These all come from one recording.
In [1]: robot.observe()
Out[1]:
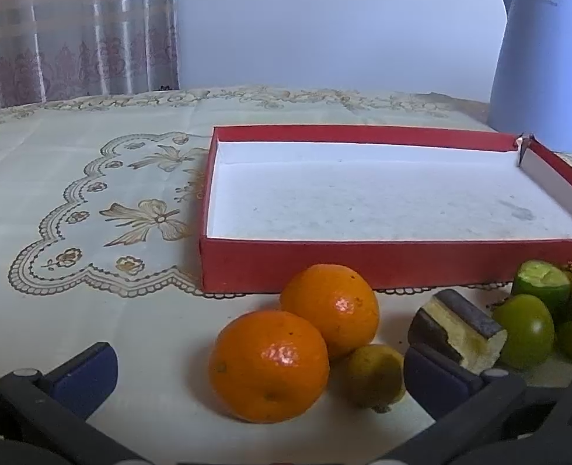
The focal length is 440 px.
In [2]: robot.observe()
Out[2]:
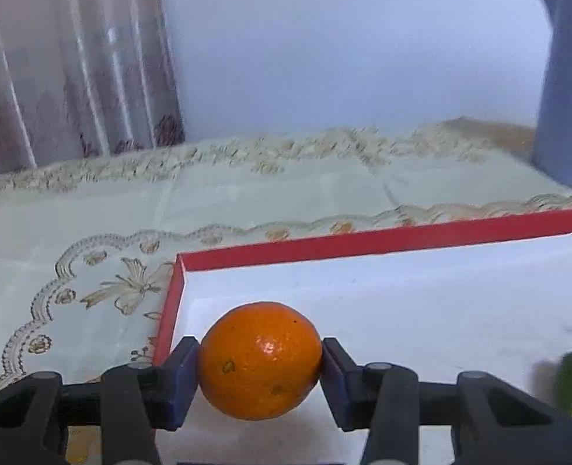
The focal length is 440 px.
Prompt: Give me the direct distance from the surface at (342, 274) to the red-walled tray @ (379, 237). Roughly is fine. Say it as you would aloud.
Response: Thirty-three millimetres.

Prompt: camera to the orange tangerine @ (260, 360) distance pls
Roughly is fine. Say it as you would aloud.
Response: One hundred twenty-eight millimetres.

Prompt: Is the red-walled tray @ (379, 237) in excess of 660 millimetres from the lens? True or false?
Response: False.

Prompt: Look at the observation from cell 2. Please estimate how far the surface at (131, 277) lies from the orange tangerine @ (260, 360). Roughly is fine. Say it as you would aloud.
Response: Two hundred nine millimetres.

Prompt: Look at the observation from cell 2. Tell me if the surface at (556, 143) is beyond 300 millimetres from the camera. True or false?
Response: True.

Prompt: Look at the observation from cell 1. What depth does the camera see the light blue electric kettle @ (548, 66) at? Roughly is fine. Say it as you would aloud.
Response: Four hundred sixty-five millimetres.

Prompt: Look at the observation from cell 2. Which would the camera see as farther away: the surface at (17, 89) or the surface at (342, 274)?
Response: The surface at (17, 89).

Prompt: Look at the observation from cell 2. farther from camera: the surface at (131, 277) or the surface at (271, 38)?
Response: The surface at (271, 38).

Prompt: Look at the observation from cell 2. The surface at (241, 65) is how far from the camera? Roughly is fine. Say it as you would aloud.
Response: One thousand one hundred thirteen millimetres.

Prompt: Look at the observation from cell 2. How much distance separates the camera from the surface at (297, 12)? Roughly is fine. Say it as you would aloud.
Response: Nine hundred ninety-seven millimetres.

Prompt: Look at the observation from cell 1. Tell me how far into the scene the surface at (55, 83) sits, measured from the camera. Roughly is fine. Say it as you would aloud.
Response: Eight hundred eighty millimetres.

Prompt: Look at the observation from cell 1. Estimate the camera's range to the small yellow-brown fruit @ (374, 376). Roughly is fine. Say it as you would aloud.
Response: One hundred fifty-nine millimetres.

